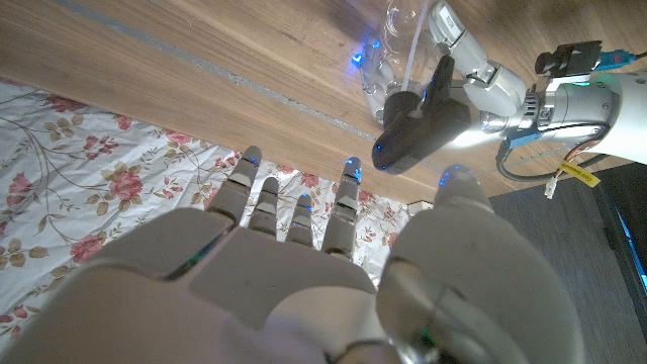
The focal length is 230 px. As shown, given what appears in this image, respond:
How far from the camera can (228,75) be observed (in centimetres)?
38.7

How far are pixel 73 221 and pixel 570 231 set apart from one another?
7.583 ft

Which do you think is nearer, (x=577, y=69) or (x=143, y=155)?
(x=577, y=69)

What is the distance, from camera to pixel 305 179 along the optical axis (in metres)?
0.723

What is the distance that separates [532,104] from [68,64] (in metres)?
0.680

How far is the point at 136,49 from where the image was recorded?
0.348 m

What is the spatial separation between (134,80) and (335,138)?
39.4 cm

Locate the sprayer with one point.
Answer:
(414, 137)

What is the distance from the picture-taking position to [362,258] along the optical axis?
28.38 inches

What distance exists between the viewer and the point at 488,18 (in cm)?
28.8

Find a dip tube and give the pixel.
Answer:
[413, 46]

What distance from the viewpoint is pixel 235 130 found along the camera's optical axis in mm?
533

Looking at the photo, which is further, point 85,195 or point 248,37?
point 85,195

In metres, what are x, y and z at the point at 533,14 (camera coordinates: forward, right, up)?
(0.282, 0.256, 0.202)

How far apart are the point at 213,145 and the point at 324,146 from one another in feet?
0.959

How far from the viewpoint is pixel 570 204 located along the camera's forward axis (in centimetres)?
150.6

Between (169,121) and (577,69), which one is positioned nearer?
(577,69)

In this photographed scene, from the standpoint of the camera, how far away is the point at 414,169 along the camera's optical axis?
67.1 cm

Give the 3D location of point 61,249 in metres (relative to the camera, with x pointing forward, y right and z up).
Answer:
(0.414, -0.488, -0.101)
